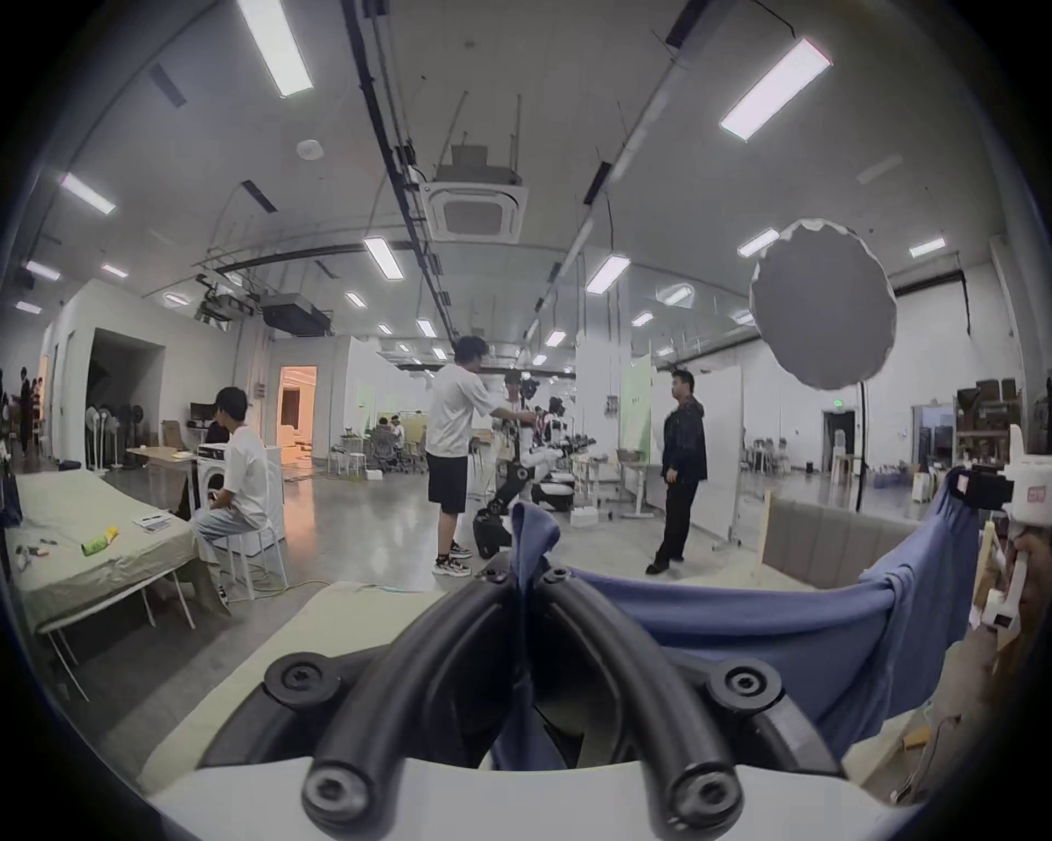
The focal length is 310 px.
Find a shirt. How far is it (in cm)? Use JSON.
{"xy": [458, 390], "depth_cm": 220.2}
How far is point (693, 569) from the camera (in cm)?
218.8
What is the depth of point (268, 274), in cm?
510.3
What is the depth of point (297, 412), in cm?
634.0
